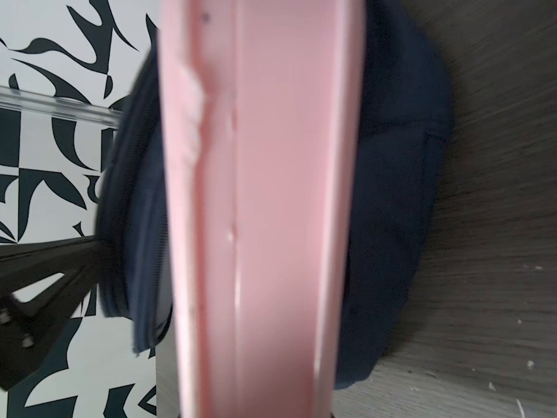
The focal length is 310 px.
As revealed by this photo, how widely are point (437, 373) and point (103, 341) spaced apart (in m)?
0.77

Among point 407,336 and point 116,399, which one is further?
point 116,399

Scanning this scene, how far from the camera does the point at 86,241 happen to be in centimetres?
17.8

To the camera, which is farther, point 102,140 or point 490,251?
point 102,140

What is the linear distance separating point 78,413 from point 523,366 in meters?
0.84

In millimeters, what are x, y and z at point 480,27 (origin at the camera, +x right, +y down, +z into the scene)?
(104, -88, 173)

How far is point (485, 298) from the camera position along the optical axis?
161 millimetres

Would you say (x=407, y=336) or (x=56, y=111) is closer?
(x=407, y=336)

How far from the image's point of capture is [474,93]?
0.567ft

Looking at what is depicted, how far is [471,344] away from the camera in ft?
0.54

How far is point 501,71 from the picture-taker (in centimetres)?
16.4

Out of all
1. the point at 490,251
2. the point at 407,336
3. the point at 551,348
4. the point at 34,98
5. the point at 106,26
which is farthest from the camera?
the point at 34,98

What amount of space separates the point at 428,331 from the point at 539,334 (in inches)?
2.04

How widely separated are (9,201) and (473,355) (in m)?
0.86

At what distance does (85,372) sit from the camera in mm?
671

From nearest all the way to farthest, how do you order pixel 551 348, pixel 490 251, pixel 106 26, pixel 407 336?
pixel 551 348, pixel 490 251, pixel 407 336, pixel 106 26

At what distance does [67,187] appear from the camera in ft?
2.36

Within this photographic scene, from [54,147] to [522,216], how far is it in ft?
2.88

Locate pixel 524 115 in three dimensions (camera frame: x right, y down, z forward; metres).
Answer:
(0.114, -0.040, 0.155)

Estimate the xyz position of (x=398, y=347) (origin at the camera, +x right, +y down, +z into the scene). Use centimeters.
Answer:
(7.5, 8.3, 19.7)

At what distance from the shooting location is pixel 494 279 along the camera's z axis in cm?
15.8

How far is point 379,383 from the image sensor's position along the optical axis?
0.677 feet
